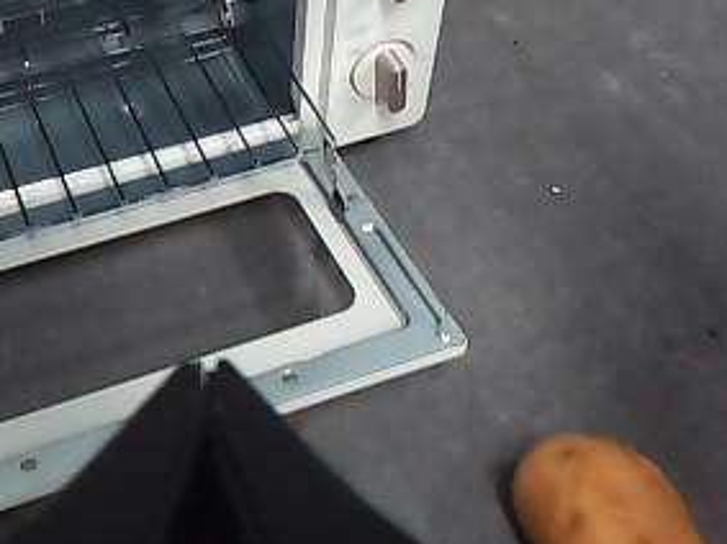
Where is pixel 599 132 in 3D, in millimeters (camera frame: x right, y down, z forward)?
(140, -85, 718)

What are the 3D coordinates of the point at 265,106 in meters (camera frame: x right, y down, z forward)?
(-0.054, -0.093, 0.646)

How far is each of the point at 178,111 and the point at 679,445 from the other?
1.005 feet

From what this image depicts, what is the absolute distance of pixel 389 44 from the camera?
602 mm

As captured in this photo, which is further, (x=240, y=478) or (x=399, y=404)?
(x=399, y=404)

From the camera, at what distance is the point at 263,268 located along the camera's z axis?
0.630 meters

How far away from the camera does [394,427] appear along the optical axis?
0.578 meters

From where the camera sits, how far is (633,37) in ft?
2.544

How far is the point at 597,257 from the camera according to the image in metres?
0.654

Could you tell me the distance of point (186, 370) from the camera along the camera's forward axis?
0.128 meters

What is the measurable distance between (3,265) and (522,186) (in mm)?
297

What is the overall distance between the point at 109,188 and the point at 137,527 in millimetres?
525

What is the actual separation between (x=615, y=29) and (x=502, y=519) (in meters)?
0.368

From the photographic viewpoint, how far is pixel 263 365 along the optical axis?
0.540 m

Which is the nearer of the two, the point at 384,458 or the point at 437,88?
the point at 384,458

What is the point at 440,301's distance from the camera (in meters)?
0.627

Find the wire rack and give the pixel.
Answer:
(44,116)

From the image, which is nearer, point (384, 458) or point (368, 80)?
point (384, 458)
